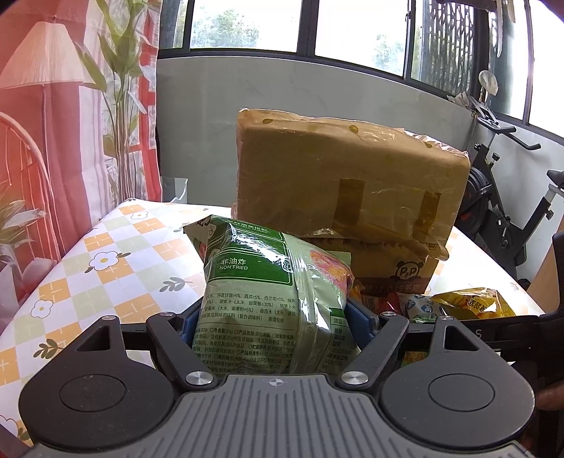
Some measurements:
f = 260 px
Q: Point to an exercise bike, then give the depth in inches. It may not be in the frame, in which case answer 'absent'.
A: (497, 232), 45.1 in
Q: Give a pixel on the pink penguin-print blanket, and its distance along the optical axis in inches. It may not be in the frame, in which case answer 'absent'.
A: absent
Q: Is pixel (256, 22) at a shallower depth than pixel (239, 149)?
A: no
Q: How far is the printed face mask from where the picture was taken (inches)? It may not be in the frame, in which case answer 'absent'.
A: absent
